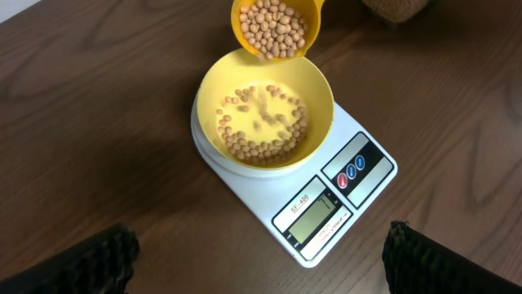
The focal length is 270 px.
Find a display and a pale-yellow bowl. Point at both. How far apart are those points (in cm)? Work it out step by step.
Display: pixel (316, 215), depth ≈ 26.5 cm
Pale-yellow bowl: pixel (236, 73), depth ≈ 26.2 cm
Difference in the image plane ≈ 16.2 cm
Depth difference = 26.5 - 26.2 = 0.3 cm
Distance = √(difference in the image plane² + depth difference²) = √(16.2² + 0.3²) = 16.2 cm
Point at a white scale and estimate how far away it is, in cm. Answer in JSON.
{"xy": [308, 199], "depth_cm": 26.9}
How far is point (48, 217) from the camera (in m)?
0.266
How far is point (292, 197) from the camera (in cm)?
26.7
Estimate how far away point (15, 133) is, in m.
0.293
